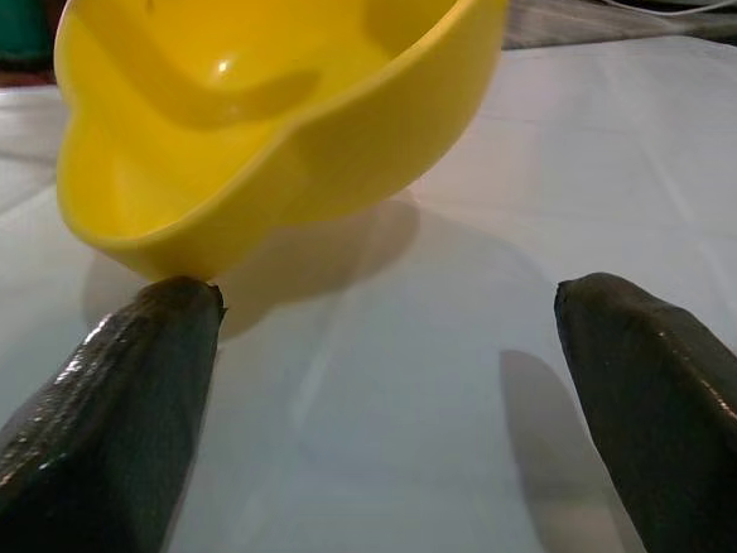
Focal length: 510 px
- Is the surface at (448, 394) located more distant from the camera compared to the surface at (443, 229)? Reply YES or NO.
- NO
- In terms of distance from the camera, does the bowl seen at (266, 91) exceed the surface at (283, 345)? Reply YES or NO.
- YES
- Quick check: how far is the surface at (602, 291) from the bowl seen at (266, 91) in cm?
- 12.4 centimetres
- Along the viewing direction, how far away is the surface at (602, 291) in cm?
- 8.6 centimetres
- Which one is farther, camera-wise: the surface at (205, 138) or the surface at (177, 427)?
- the surface at (205, 138)
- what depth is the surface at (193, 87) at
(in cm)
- 16.1 centimetres
